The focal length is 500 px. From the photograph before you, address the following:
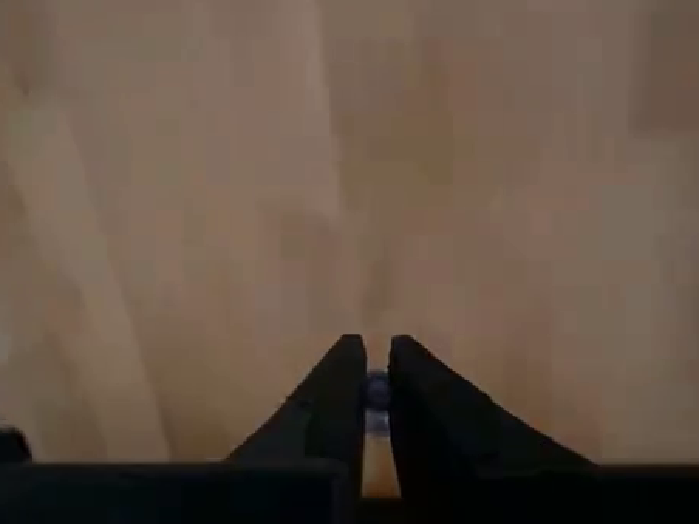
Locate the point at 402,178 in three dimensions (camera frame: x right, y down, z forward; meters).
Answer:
(0.024, -0.039, 0.235)

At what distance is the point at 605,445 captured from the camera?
275 millimetres

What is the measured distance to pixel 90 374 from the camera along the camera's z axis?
29.6 cm

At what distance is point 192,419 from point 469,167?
215 mm

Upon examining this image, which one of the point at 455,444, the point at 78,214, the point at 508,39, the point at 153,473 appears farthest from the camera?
the point at 78,214

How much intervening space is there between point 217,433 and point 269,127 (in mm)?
186

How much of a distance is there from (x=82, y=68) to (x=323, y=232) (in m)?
0.14

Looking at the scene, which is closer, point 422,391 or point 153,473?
point 153,473

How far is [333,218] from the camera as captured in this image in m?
0.24

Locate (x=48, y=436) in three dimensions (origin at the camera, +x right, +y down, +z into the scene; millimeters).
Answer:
(-197, 115, 318)

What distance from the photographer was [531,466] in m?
0.06

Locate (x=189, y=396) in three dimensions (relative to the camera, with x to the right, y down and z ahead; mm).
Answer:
(-95, 80, 293)

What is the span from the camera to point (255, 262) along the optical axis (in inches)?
10.15

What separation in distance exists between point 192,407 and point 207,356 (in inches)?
1.54

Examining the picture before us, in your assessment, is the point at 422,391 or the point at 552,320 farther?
the point at 552,320

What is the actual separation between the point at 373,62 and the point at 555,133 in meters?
0.09

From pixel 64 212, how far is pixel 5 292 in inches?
2.72

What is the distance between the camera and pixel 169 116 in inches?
9.25

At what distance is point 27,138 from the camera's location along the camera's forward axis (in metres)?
0.25

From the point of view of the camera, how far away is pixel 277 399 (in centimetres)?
28.7

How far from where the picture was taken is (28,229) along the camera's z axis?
0.26 m

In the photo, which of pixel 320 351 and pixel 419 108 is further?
pixel 320 351

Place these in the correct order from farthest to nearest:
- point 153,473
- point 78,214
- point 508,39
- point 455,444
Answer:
point 78,214 > point 508,39 > point 455,444 > point 153,473
